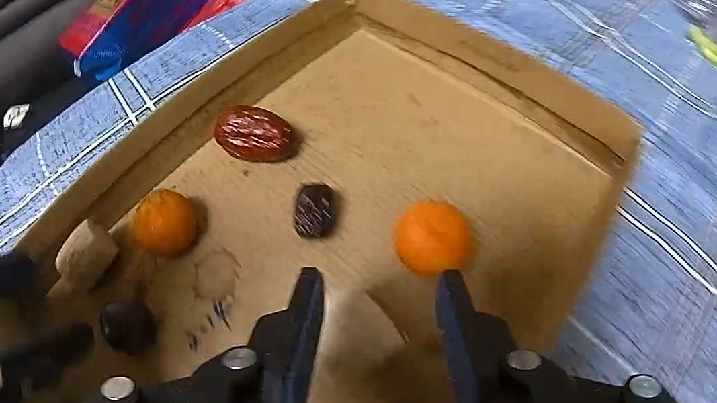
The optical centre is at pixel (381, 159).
What is the 3D position of the dark red date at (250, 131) relative to the camera, given as x, y, z in cm with axes x right, y down, z forward? (-6.4, -2.1, 20.3)
